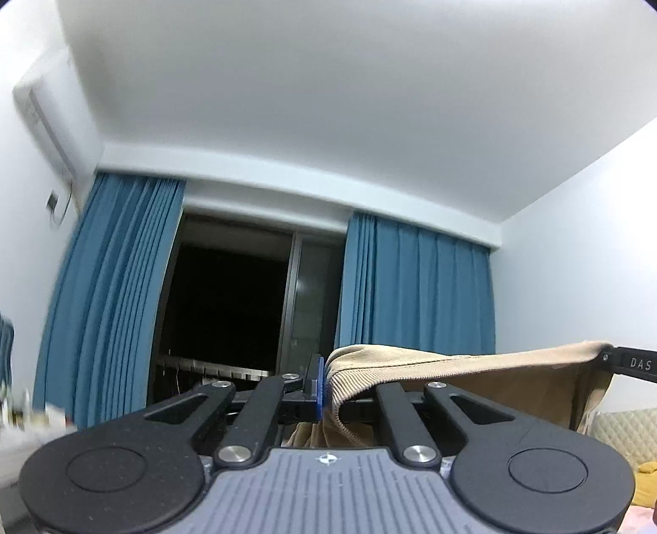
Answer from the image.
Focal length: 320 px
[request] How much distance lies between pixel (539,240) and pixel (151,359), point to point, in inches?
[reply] 106.4
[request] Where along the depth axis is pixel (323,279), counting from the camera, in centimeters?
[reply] 220.5
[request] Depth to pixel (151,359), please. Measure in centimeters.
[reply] 170.1
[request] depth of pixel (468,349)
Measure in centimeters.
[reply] 208.1
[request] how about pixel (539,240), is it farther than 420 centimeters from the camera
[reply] No
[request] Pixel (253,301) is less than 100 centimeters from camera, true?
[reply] No
